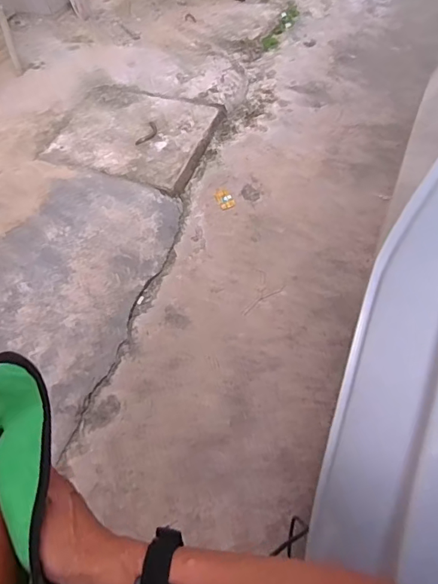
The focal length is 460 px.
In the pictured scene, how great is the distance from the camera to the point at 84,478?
1039 millimetres

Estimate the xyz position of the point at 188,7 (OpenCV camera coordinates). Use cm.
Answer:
(-15.1, -138.6, 208.4)

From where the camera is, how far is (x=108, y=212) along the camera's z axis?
1352mm

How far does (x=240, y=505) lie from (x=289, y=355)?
346 mm

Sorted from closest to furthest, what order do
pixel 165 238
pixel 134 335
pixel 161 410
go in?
1. pixel 161 410
2. pixel 134 335
3. pixel 165 238

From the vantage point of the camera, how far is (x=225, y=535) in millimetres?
964

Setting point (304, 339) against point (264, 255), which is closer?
point (304, 339)

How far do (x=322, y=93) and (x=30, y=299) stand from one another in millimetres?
1265

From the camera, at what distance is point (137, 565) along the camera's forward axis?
365 mm

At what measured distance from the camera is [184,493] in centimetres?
99.2

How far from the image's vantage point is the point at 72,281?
4.034 feet

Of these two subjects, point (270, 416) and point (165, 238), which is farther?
point (165, 238)

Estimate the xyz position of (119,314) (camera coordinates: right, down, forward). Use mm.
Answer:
(-260, 53, 1208)

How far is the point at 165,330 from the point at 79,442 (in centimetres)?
32.5

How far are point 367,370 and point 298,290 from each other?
79.0 centimetres

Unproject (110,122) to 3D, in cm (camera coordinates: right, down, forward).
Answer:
(-38.9, -61.2, 158.4)

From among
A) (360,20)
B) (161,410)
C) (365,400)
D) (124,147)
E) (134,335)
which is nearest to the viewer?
(365,400)

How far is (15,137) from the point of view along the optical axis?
154.2cm

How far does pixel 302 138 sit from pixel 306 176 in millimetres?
192

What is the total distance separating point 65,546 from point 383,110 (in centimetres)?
161.2

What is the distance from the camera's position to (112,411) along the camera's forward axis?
110.0cm

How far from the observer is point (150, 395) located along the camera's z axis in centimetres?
111.3
